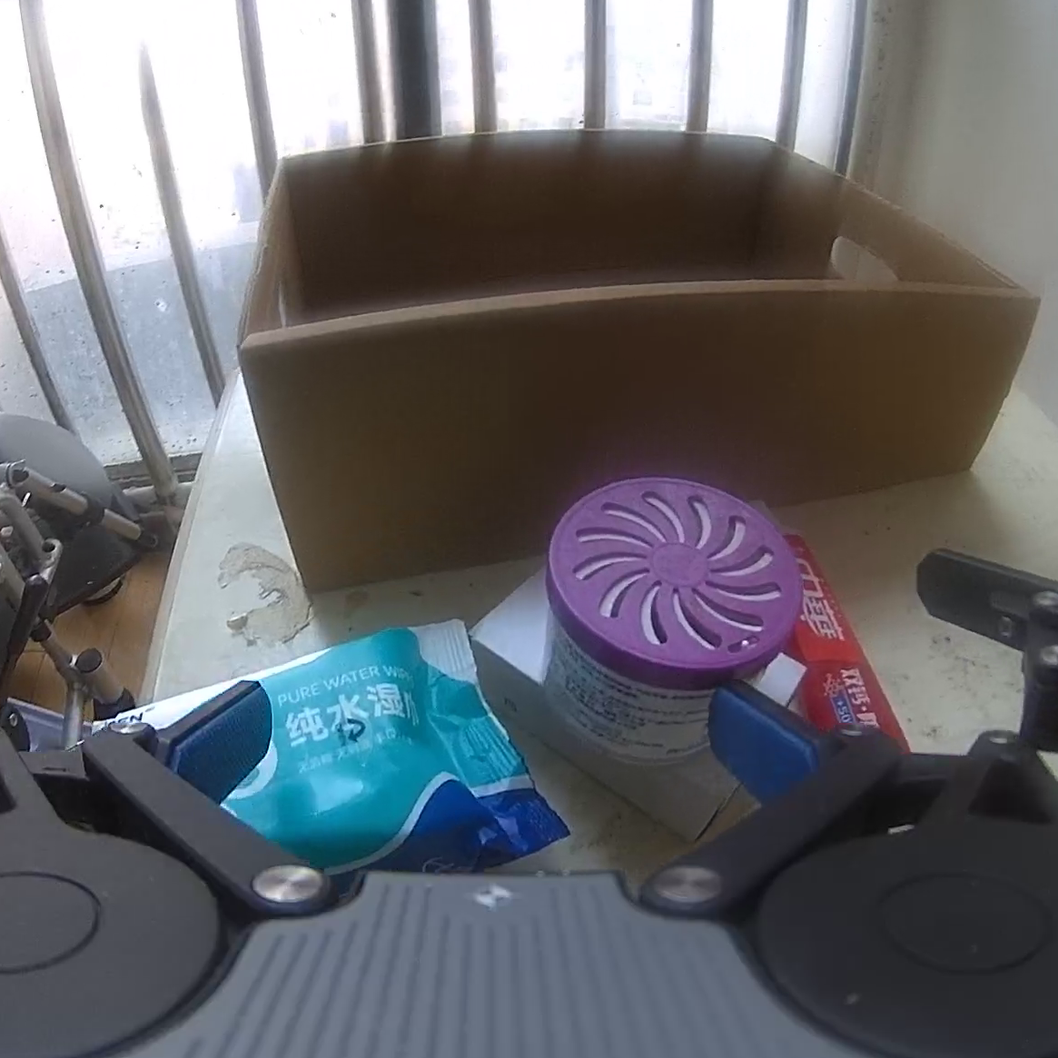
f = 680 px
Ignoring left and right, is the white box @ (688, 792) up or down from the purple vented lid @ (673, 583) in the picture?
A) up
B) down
B
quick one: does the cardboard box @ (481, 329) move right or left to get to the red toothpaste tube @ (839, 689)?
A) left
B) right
B
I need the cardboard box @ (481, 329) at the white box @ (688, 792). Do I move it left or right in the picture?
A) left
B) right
B
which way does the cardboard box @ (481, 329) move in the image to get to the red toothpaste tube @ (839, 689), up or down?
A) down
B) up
A
